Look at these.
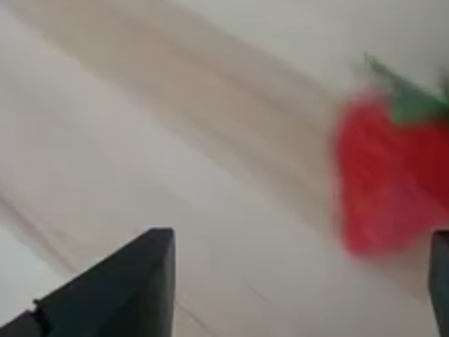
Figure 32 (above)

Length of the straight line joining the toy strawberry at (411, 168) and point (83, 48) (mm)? ~97 mm
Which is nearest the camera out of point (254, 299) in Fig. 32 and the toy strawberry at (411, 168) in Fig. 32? The toy strawberry at (411, 168) in Fig. 32
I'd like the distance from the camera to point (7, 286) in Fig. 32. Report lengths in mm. ~160 mm
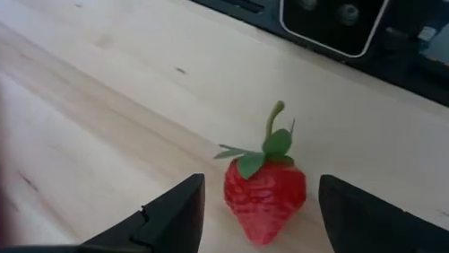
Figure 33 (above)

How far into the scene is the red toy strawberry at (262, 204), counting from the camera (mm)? ~101 mm
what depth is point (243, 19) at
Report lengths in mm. ~166 mm
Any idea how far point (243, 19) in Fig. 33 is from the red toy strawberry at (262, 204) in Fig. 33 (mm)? ~109 mm
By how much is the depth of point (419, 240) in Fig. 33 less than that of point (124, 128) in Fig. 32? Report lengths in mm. 108 mm
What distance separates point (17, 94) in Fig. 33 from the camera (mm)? ~177 mm
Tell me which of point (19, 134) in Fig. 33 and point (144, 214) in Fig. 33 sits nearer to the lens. Point (144, 214) in Fig. 33
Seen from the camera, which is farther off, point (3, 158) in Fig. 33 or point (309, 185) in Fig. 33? Point (3, 158) in Fig. 33
